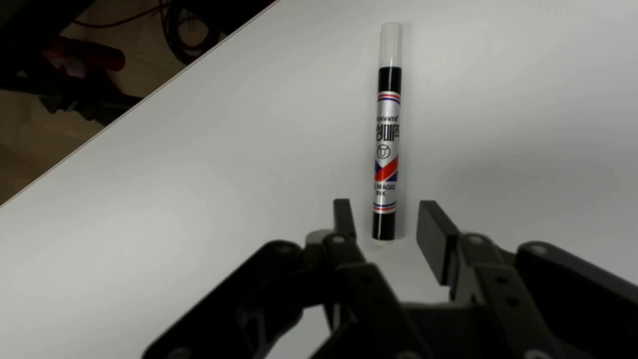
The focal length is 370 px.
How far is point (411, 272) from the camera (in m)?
0.262
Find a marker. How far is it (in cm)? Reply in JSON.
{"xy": [386, 134], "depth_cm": 24.6}
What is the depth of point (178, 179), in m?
0.289
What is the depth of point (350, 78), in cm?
25.6
